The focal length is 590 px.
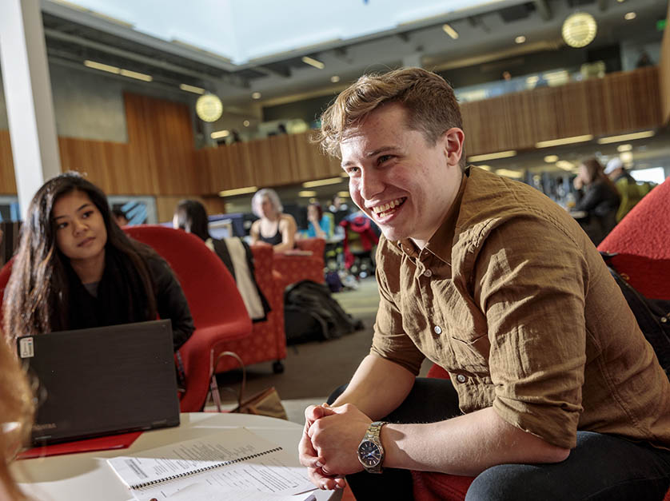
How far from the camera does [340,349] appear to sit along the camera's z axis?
16.0 feet

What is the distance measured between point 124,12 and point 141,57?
2185mm

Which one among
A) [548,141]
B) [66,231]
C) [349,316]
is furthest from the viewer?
[548,141]

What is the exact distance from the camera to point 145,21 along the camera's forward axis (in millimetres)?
10797

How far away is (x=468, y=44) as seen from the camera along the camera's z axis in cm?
1339

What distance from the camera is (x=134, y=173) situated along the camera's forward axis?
13.9 metres

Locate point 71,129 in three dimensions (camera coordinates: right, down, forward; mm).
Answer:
(-5583, -2575, 12594)

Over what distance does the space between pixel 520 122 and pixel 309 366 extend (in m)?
9.44

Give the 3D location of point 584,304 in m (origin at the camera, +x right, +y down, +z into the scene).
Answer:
(0.45, 0.10, 1.07)

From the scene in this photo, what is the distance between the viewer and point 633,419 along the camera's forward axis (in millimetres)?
1116

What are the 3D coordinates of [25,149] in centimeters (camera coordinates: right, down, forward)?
(-192, -63, 369)

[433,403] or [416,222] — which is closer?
[416,222]

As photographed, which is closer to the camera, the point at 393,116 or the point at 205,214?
the point at 393,116

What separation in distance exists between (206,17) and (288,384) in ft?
32.9

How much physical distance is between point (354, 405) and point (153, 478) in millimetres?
449

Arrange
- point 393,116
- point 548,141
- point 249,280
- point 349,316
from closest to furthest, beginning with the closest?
point 393,116 < point 249,280 < point 349,316 < point 548,141

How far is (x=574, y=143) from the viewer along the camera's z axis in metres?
12.6

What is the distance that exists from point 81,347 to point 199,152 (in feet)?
47.8

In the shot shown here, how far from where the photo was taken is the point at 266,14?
12.3 meters

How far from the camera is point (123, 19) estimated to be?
10.4m

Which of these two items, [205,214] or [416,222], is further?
[205,214]

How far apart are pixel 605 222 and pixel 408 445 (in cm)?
680

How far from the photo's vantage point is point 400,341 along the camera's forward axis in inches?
57.9
